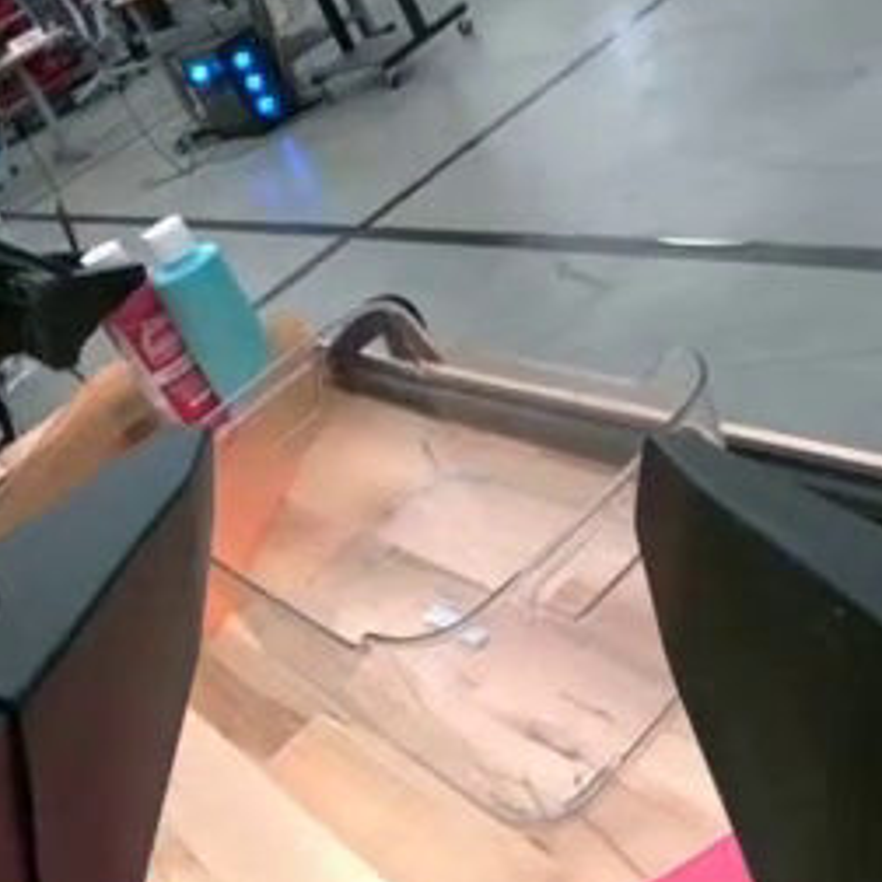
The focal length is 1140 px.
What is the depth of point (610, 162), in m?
3.263
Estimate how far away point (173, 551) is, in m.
0.089
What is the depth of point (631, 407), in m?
0.586
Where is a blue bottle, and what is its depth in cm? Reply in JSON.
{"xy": [218, 316], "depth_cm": 73.9}
